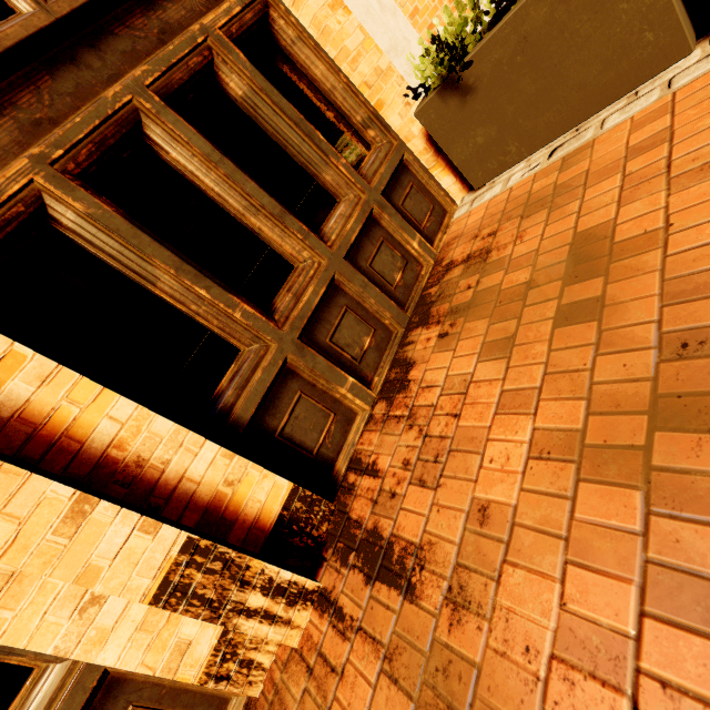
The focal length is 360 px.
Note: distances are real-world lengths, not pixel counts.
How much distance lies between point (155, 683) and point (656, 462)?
235 centimetres

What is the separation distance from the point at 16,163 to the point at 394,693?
277 centimetres

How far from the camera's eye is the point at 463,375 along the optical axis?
6.47 ft

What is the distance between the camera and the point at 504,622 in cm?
114

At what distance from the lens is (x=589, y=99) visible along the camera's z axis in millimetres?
2289

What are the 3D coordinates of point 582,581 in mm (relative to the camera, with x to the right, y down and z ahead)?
(674, 671, 1050)

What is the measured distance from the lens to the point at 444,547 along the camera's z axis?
146 cm

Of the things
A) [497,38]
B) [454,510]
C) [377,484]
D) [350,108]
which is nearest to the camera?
[454,510]

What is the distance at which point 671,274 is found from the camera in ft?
4.56

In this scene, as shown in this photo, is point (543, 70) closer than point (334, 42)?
Yes

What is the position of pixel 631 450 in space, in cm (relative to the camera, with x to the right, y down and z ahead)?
(90, 31, 115)

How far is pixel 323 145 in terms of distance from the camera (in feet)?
8.73

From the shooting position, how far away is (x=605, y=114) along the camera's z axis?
7.65ft

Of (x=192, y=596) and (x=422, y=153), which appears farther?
(x=422, y=153)

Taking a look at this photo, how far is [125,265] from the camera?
6.32 ft

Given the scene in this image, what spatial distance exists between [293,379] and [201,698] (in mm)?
1706

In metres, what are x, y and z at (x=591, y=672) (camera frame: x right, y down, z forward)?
(0.63, 0.84, 0.94)

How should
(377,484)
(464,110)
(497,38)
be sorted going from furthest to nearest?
1. (464,110)
2. (497,38)
3. (377,484)

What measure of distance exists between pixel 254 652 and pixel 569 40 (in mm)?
3820

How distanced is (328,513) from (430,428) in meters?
0.82

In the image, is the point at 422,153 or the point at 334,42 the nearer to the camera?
the point at 334,42

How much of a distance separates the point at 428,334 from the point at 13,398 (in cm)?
219

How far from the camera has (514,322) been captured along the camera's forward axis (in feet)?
6.23
